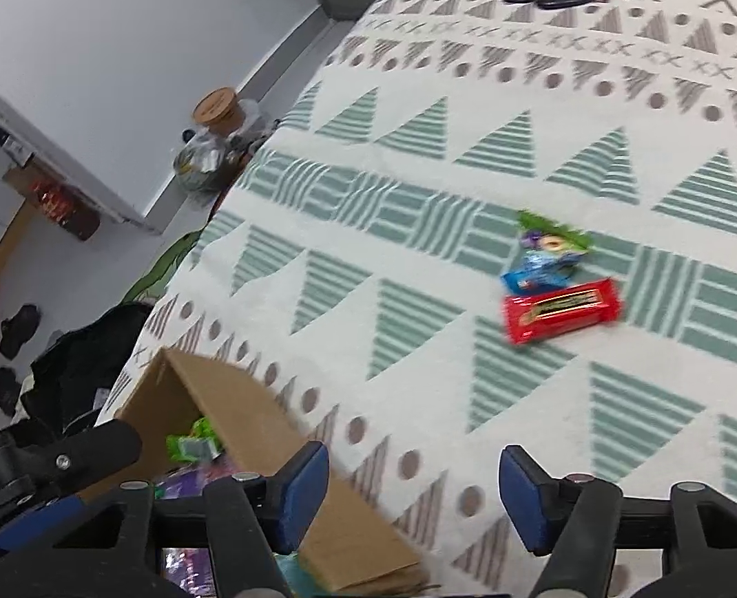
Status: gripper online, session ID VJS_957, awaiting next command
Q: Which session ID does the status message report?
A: VJS_957
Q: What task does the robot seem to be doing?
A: Packing wrapped snacks into a box
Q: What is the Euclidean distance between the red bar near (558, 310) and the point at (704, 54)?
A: I get 11.2 in.
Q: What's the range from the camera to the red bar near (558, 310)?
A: About 11.2 in.
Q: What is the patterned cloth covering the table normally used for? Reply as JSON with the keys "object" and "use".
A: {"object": "tablecloth", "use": "covering and protecting a table"}
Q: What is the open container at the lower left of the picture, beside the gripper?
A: A cardboard box
